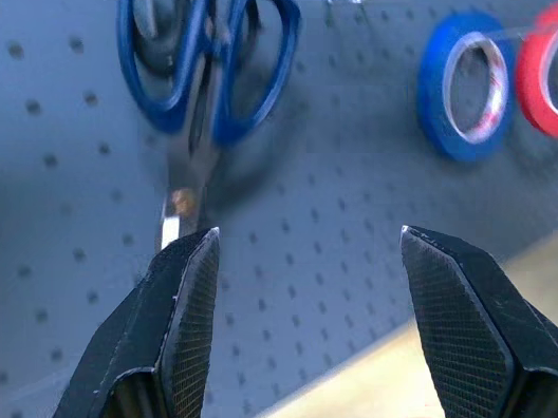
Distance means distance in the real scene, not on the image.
- range point [199, 40] to point [540, 118]: 309 mm.
- distance from point [95, 68] to point [447, 358]: 191 mm.
- point [199, 40] distance from viewpoint: 180 mm.
- range to point [417, 243]: 98 mm.
- camera-to-point [293, 2] distance: 201 mm.
